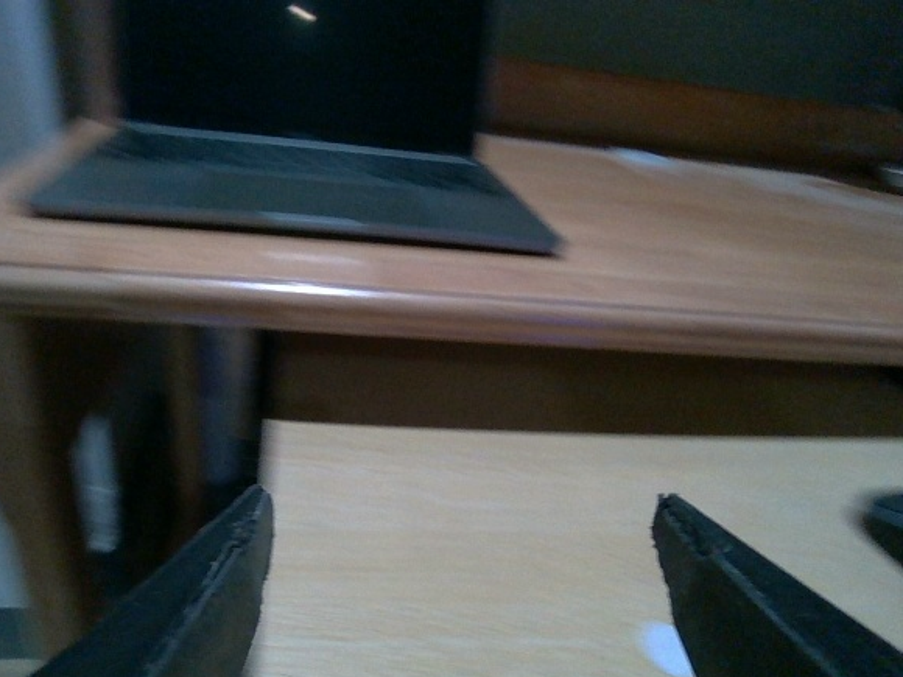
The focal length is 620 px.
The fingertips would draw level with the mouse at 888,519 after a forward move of 6.7 inches.
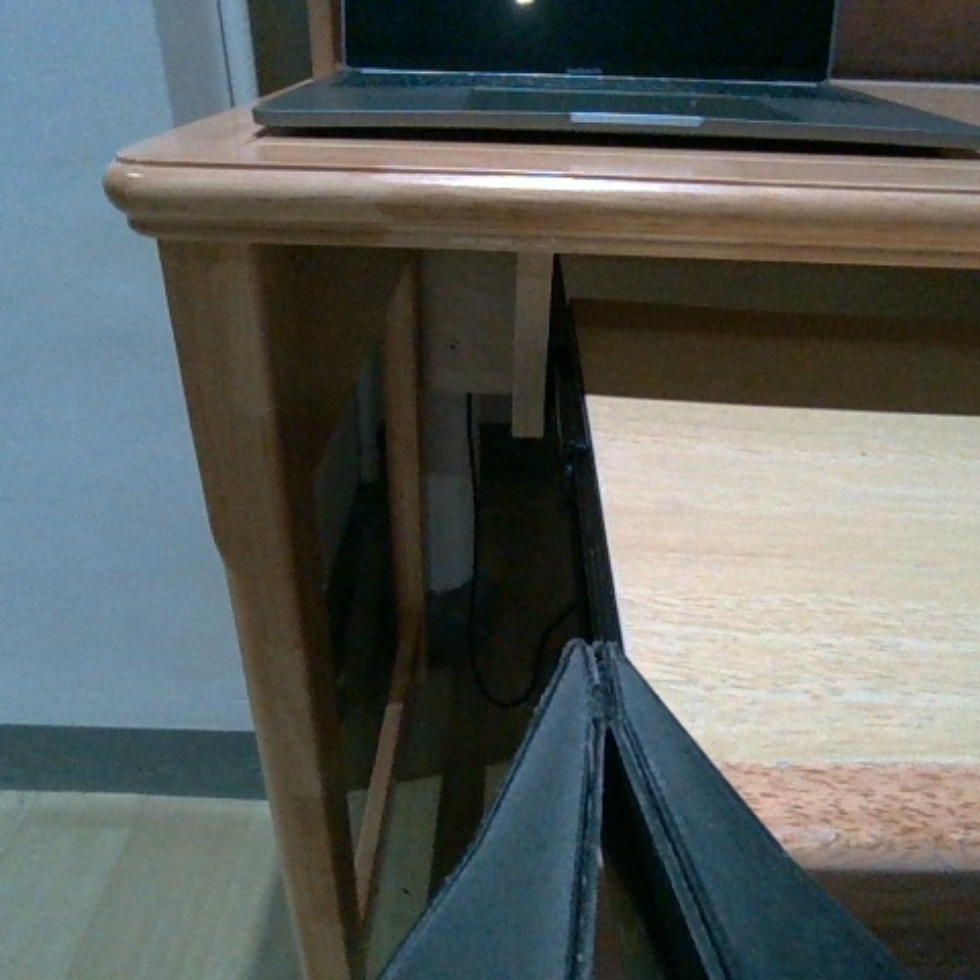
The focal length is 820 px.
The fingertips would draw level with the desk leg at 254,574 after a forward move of 9.0 inches.
